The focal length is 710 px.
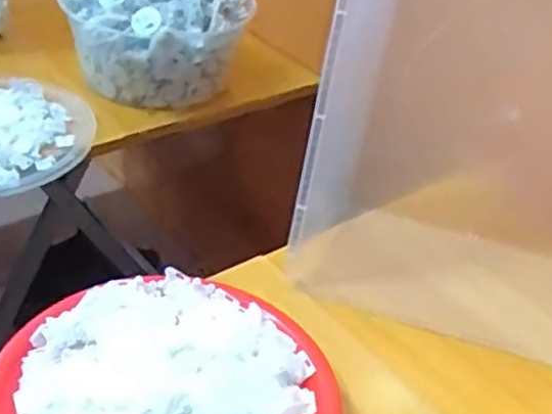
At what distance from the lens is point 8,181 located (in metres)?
0.670

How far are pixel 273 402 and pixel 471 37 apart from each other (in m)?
0.361

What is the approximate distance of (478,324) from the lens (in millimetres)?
609

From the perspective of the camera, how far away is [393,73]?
2.135ft

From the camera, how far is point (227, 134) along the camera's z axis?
167.7cm

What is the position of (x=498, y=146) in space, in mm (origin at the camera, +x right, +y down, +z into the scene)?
(202, -54, 663)

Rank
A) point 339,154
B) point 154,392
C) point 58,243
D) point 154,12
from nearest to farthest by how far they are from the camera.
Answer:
point 154,392
point 339,154
point 154,12
point 58,243

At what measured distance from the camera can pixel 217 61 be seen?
835mm

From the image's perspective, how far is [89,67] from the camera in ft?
2.679

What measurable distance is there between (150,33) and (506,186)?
406mm

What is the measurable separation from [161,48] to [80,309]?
368 mm

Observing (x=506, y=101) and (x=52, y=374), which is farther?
(x=506, y=101)

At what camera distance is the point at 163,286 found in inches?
21.26

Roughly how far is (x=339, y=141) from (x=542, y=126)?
191 millimetres

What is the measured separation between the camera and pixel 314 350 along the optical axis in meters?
0.512

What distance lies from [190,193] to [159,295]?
4.184 feet

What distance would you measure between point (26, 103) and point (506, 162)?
496 millimetres

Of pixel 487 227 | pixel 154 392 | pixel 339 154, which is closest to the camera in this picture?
pixel 154 392

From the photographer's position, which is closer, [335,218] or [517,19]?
[517,19]

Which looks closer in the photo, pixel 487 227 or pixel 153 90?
pixel 487 227

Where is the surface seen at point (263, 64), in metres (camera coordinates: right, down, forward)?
(-0.018, -0.194, 0.982)

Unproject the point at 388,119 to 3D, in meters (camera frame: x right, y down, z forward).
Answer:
(0.105, -0.082, 0.677)

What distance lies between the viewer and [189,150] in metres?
1.667
